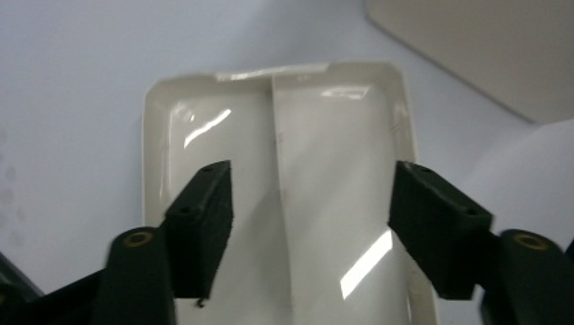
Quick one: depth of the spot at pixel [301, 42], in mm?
Roughly 224 mm
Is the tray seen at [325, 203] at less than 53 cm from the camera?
Yes
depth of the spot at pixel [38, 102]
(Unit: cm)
Roughly 22.9 cm
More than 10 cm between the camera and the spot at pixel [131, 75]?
Yes
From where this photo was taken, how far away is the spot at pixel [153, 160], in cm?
Roughly 21.4 cm
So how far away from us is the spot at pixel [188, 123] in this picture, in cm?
Roughly 22.3 cm
